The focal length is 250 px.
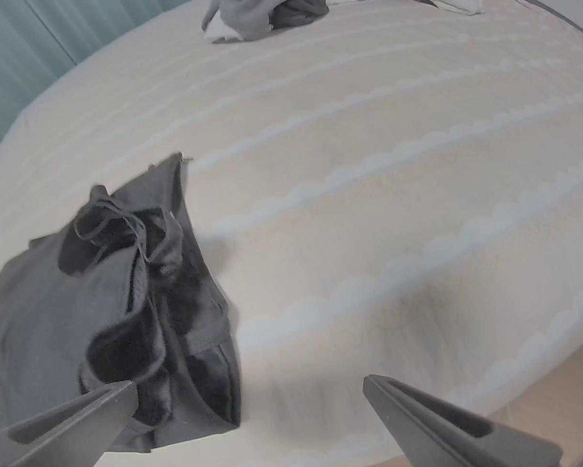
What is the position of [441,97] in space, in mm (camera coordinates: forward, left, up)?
(207, -143, 126)

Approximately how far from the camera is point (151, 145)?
239 millimetres

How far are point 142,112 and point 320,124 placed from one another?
0.24 m

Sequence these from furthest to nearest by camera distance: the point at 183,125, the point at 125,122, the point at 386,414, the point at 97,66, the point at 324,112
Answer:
the point at 97,66
the point at 125,122
the point at 183,125
the point at 324,112
the point at 386,414

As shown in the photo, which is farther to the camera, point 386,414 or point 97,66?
point 97,66

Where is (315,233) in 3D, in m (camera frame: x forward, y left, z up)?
(0.158, -0.015, 0.000)

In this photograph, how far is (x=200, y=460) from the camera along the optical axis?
103 mm

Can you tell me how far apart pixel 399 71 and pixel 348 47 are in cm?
8.1

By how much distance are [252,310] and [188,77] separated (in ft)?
1.11

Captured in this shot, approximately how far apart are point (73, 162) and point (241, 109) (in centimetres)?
26.1

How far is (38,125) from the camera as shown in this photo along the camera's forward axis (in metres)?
0.46

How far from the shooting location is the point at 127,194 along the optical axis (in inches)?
7.38

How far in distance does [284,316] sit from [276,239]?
0.162 feet

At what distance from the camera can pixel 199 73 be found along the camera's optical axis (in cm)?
30.5

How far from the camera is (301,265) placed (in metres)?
0.15

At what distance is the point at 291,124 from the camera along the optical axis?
8.41 inches

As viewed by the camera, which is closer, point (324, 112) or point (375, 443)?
point (375, 443)

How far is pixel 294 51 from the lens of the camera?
288 millimetres

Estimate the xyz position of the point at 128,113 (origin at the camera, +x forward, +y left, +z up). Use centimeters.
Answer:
(29.6, 22.7, 18.2)

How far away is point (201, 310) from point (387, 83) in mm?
260

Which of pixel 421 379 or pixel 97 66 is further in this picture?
pixel 97 66

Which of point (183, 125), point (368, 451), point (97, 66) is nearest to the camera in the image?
point (368, 451)

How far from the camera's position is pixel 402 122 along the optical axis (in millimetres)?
196
